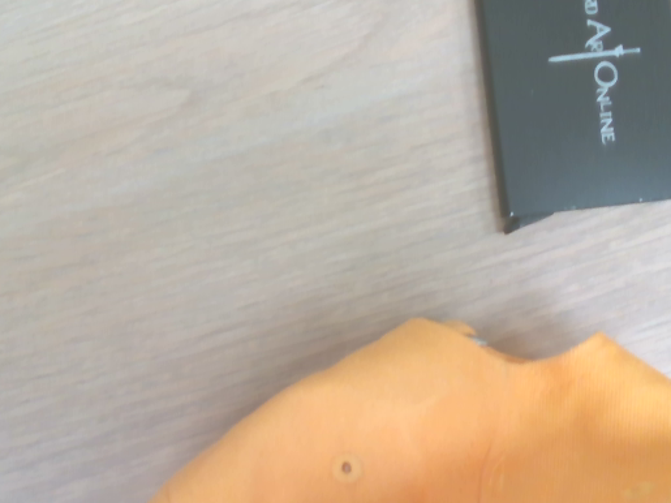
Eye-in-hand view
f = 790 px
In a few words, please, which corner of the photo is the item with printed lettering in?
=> The top right corner.
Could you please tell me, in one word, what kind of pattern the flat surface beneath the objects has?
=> Woodgrain
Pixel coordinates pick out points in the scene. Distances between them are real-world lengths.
Please compute the straight-line distance between point column 431, row 356 and point column 233, row 415.
=> 67 mm
Along the viewing direction, how far away is the black card at column 581, row 65?
=> 239 mm
how far the black card at column 581, row 65 from point column 289, row 107
=> 88 mm
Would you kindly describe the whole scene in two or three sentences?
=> A pale greyish-brown surface with a wood-like grain fills most of the view. A black, flat-looking item with light lettering that includes "Art Online" is partly visible at the upper right. A large orange, fabric-like item with a small round eyelet, possibly a cap, extends along the bottom.
Point column 289, row 107 — depth?
=> 239 mm
